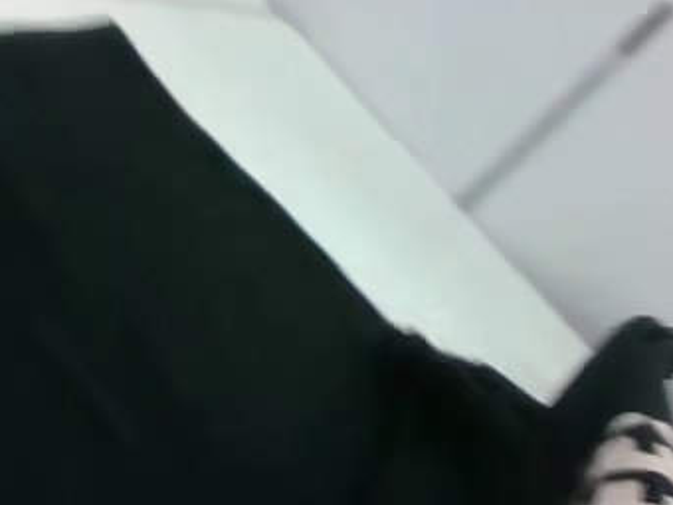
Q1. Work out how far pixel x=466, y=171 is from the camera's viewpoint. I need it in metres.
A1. ~0.890 metres

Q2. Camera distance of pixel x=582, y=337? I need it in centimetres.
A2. ~88.4 centimetres

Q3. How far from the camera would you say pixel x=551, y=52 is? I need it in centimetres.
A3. ~85.3 centimetres

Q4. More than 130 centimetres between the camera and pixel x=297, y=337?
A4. no

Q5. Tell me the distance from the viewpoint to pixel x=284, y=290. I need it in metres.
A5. ~0.555 metres

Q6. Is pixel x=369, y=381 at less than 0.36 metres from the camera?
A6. no

